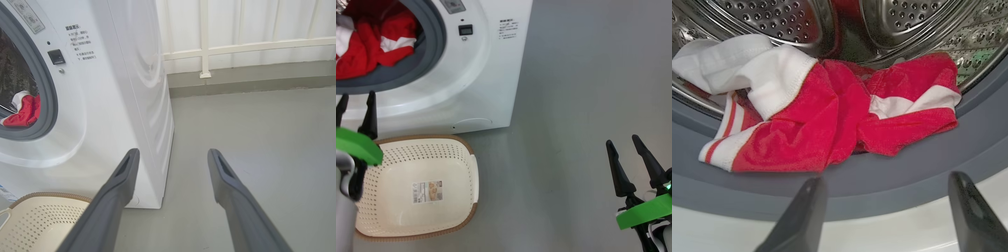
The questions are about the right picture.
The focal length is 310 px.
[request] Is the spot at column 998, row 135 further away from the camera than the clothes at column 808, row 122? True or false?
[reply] False.
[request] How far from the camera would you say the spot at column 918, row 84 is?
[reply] 240 mm.
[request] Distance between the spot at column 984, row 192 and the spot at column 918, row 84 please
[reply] 97 mm.
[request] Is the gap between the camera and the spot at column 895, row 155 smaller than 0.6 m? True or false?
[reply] True.
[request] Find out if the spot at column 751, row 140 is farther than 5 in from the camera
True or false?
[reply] True.
